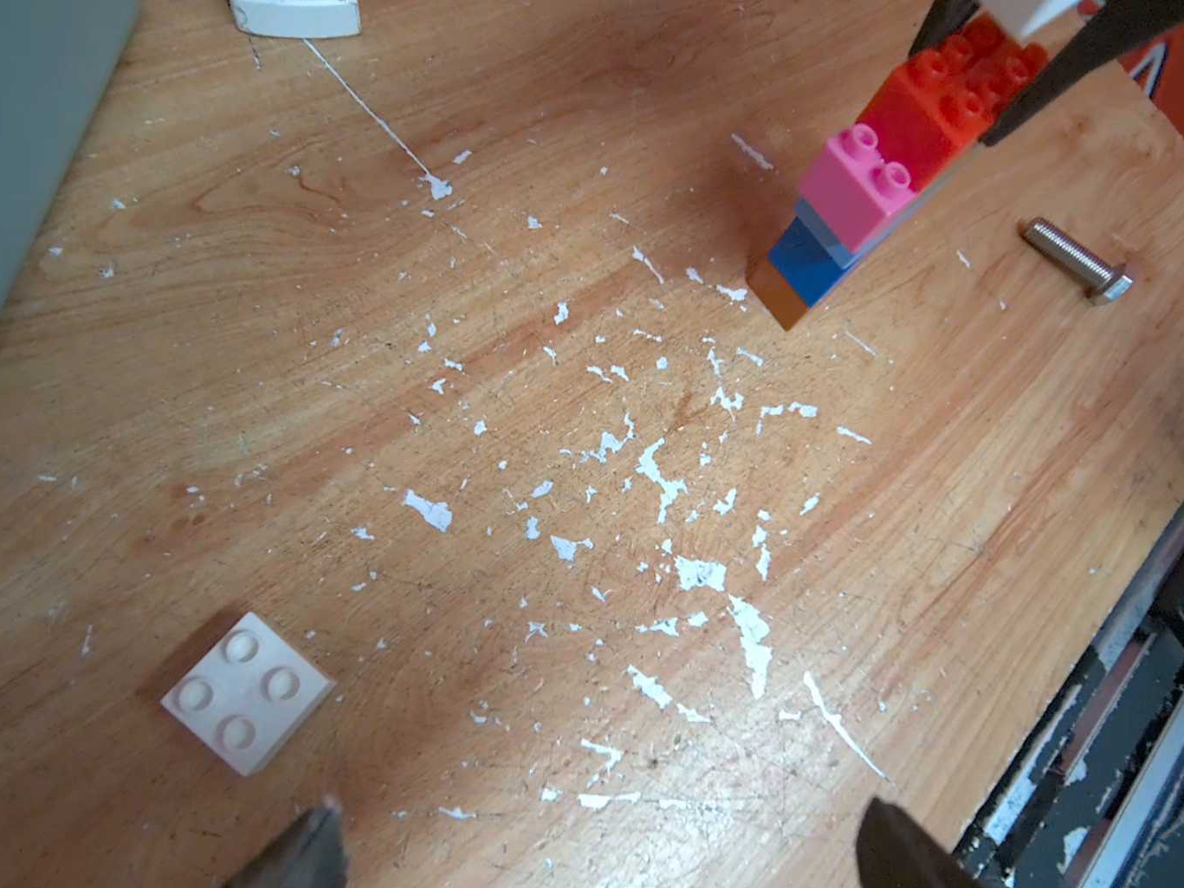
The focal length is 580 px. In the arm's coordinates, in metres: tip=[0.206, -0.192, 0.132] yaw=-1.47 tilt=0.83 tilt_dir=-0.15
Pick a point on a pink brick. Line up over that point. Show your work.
Pink brick: at (853, 185)
Spot straight below the gripper: (505, 771)
Offset right in the image ≈ 0.097 m
Offset up in the image ≈ 0.175 m
Image right, in the arm's axes = (cos(yaw), sin(yaw)) = (cos(-1.47), sin(-1.47)) = (0.101, -0.995)
Image up, in the arm's axes = (-sin(yaw), cos(yaw)) = (0.995, 0.101)
Move = offset right × image right + offset up × image up = 0.097 × (0.101, -0.995) + 0.175 × (0.995, 0.101) = (0.184, -0.079) m
Target = tip + move = (0.206, -0.192) + (0.184, -0.079) = (0.390, -0.271) m
Distance to move = √(0.184² + (-0.079)²) = 0.200 m
Lined up already (within 0.02 m)? 0.200 ≥ 0.02, so no
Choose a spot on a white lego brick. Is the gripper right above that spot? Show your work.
White lego brick: at (252, 690)
Spot straight below the gripper: (505, 771)
Offset right in the image ≈ -0.078 m
Offset up in the image ≈ 0.024 m
Image right, in the arm's axes = (cos(yaw), sin(yaw)) = (cos(-1.47), sin(-1.47)) = (0.101, -0.995)
Image up, in the arm's axes = (-sin(yaw), cos(yaw)) = (0.995, 0.101)
Move = offset right × image right + offset up × image up = -0.078 × (0.101, -0.995) + 0.024 × (0.995, 0.101) = (0.016, 0.080) m
Target = tip + move = (0.206, -0.192) + (0.016, 0.080) = (0.222, -0.112) m
Distance to move = √(0.016² + 0.080²) = 0.082 m
Lined up (within 0.02 m)? 0.082 ≥ 0.02, so no
